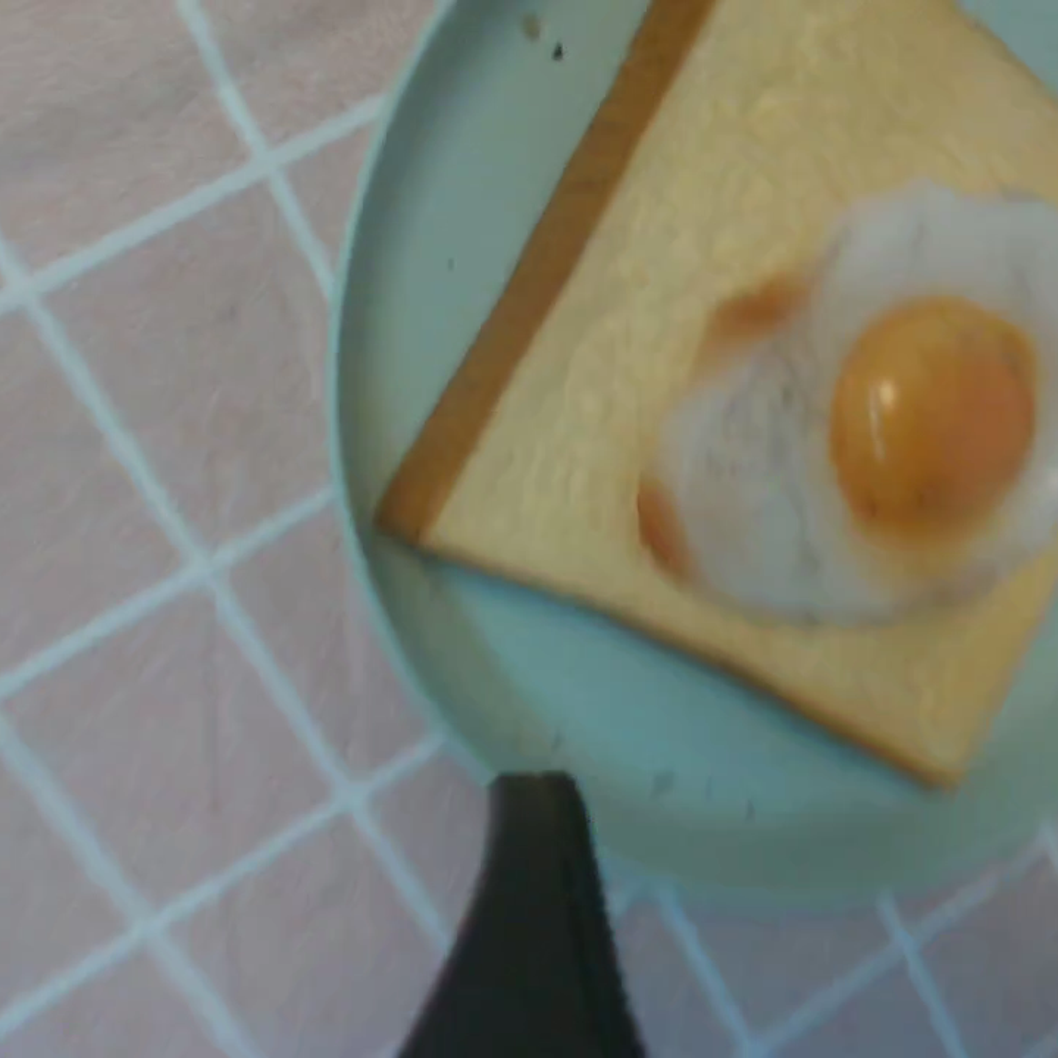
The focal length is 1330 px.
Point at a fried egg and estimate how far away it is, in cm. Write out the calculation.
Pixel: (880, 445)
Edges: (801, 618), (997, 196)
Size in pixels = sqrt((997 - 801)^2 + (618 - 196)^2) = 465 px
Real size: about 6.7 cm
Distance from the camera = focal length * real size / size in pixels = 1330 * 6.7 / 465 = 19.2 cm
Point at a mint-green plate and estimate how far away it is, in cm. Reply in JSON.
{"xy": [744, 810], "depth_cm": 24.2}
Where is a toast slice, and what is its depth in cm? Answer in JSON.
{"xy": [789, 105], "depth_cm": 18.9}
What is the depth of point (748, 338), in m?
0.192
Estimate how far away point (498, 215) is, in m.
0.208
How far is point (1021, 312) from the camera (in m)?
0.193
